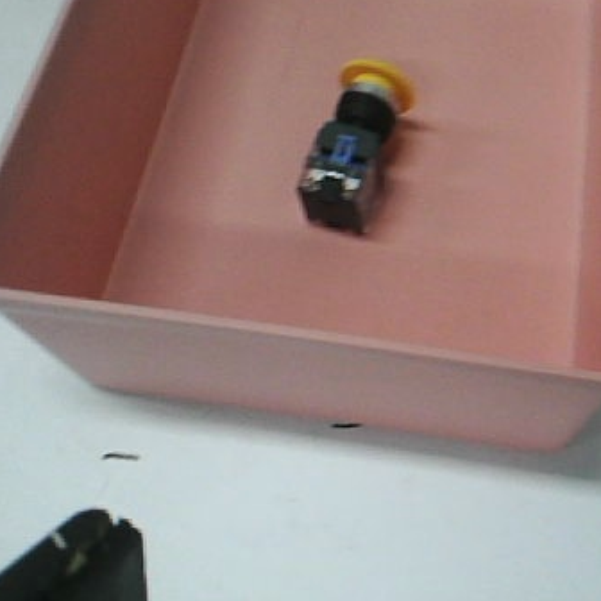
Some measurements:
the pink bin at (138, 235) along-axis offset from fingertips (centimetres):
31.3
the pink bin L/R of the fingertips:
left
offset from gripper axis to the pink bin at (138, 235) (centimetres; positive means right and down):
[-12.6, 3.7]
